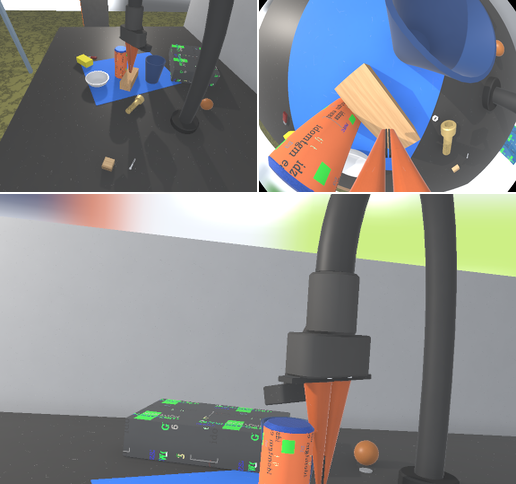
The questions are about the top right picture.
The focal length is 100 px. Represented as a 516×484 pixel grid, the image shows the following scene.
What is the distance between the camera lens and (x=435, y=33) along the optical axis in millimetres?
94

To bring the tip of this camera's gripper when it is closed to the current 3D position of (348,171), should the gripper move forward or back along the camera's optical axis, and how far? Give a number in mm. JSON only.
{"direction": "forward", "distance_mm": 67}

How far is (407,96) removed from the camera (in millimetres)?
143

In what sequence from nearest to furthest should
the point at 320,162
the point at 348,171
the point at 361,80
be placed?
the point at 320,162
the point at 361,80
the point at 348,171

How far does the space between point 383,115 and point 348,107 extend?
0.141ft

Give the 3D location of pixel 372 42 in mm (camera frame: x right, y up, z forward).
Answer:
(-21, 76, 120)

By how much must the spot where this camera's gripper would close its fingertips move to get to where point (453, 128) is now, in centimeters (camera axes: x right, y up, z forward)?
(11.3, -2.0, 3.7)

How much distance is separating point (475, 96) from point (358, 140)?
0.873ft

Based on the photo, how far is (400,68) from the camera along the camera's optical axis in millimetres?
132

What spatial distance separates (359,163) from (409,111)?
0.167 metres

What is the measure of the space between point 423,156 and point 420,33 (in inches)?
9.92

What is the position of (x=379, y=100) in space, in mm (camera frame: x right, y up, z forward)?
(-9, -5, 103)

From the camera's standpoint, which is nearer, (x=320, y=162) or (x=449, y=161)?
(x=320, y=162)

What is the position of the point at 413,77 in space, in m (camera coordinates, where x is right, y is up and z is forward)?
(0.039, 0.027, 0.136)

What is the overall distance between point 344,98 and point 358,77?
0.030m

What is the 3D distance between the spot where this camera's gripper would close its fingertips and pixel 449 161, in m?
0.280

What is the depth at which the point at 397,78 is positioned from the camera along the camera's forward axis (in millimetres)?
135

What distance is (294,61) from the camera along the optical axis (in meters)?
0.117

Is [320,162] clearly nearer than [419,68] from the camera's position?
Yes

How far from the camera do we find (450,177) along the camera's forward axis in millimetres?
253

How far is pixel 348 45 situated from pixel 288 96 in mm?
190

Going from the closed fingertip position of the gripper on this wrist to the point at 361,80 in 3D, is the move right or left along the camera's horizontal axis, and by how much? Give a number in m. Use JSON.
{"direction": "left", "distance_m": 0.027}

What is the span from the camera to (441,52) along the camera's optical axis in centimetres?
9.5

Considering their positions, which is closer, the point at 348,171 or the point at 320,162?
the point at 320,162

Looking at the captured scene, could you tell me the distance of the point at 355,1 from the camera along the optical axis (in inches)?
3.81

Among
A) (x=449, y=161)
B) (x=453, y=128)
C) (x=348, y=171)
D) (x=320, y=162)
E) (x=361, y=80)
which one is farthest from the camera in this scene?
(x=449, y=161)

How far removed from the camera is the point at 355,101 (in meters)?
0.103
